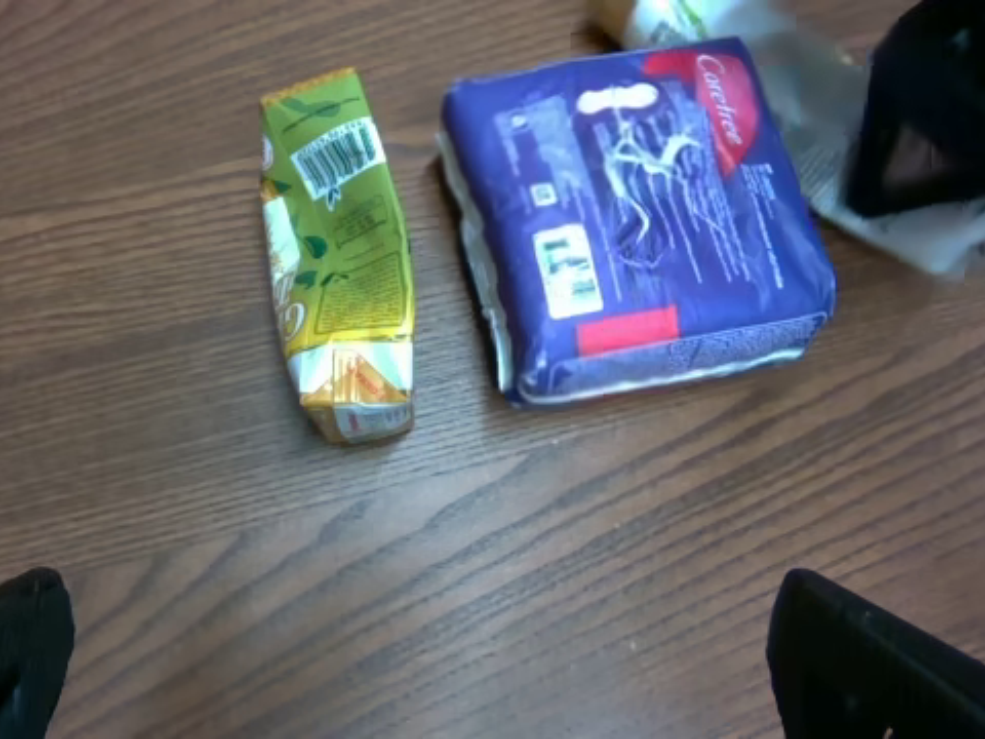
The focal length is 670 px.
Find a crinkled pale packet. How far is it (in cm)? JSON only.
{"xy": [953, 232], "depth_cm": 27.6}
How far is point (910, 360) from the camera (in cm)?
29.5
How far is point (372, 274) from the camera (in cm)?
23.1
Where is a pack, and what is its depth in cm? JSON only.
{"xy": [635, 206], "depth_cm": 24.1}
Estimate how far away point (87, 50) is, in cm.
32.0
